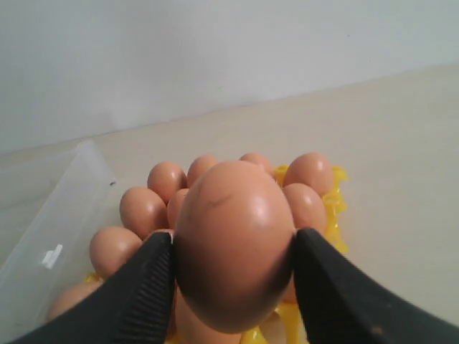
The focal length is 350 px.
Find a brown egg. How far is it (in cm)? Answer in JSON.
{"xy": [234, 231], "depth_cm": 10.3}
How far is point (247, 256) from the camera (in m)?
0.10
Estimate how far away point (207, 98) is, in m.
0.59
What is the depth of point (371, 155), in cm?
40.5
